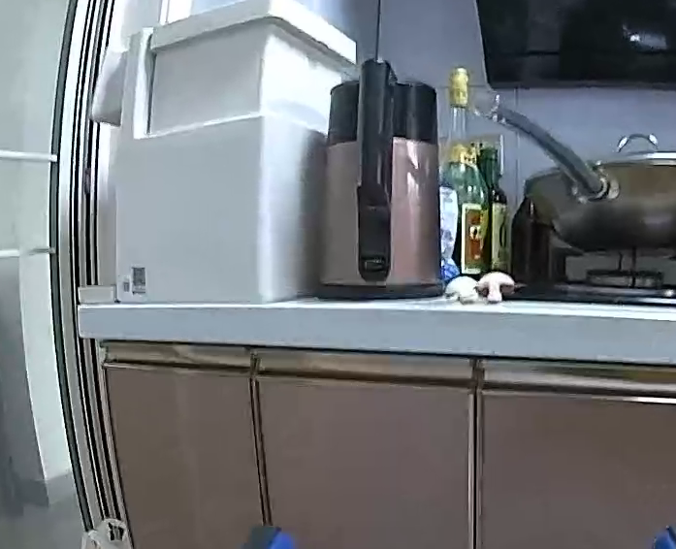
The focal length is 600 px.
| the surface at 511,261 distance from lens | 1036 mm |
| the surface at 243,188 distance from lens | 672 mm |
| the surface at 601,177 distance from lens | 638 mm |
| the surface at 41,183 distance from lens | 975 mm |
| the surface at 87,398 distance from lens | 969 mm |
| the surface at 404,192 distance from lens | 661 mm |
